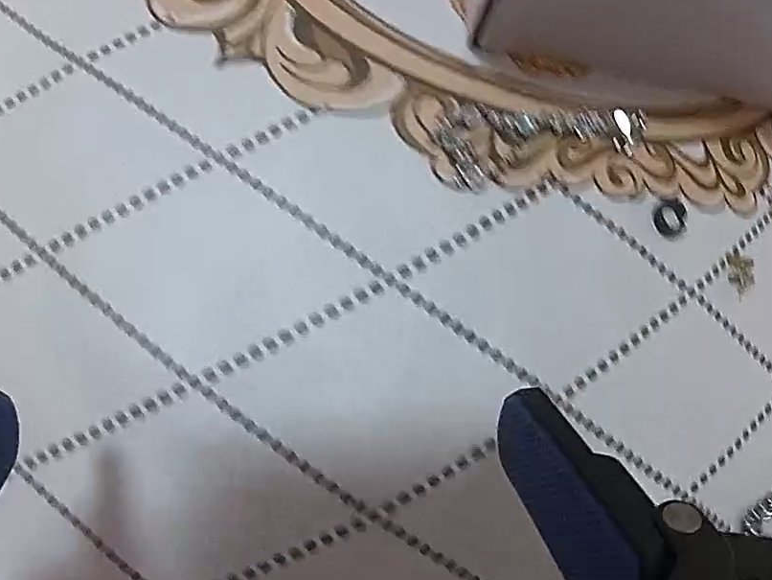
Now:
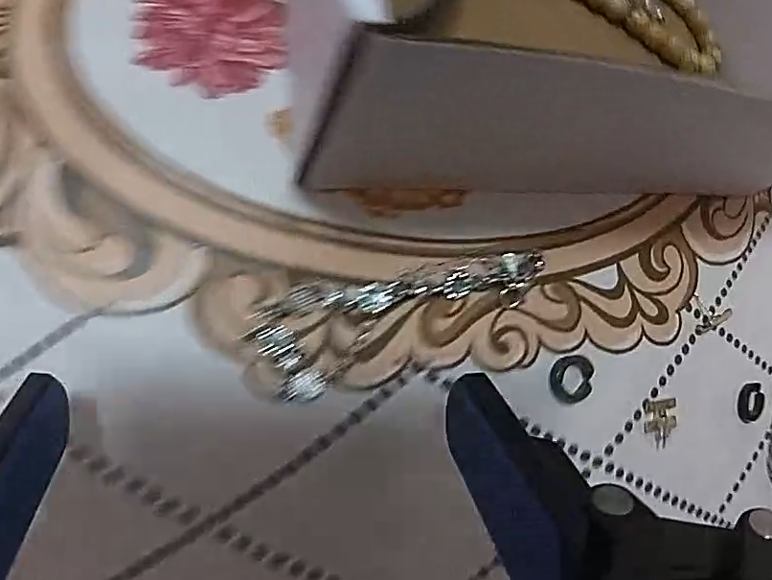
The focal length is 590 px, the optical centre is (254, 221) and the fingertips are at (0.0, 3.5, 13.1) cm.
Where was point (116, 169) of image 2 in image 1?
[338, 19]
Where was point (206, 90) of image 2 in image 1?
out of view
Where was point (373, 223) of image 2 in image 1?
[523, 77]
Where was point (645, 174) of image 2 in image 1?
[724, 76]
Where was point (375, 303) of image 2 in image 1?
[525, 128]
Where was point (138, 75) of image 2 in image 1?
out of view
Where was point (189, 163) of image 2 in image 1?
[392, 21]
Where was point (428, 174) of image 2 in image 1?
[564, 47]
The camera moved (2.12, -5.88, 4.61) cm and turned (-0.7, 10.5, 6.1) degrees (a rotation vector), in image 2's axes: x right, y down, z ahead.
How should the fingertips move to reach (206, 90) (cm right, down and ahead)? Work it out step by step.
In image 1: out of view, so can't triangulate
Depth ≈ 15.3 cm
Right of the camera = (x − centre x) × depth ÷ focal length = (206 − 254) × 15.3 ÷ 590 = -1.2 cm
Down from the camera = (y − centre y) × depth ÷ focal length = (90 − 221) × 15.3 ÷ 590 = -3.4 cm
From the fingertips = (right, down, depth) − fingertips = (-1.2, -3.4, 15.3) − (0.0, 3.5, 13.1) = (-1.2, -6.9, 2.2) cm
If I closed now, would that point be between the fingertips? no
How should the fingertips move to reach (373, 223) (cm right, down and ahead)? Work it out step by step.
In image 1: (523, 77)
Lens distortion: too large to triangulate
Depth ≈ 14.6 cm
Right of the camera = (x − centre x) × depth ÷ focal length = (373 − 254) × 14.6 ÷ 590 = 2.9 cm
Down from the camera = (y − centre y) × depth ÷ focal length = (223 − 221) × 14.6 ÷ 590 = 0.0 cm
From the fingertips = (right, down, depth) − fingertips = (2.9, 0.0, 14.6) − (0.0, 3.5, 13.1) = (2.9, -3.5, 1.5) cm
If I closed now, would that point be between the fingertips? no
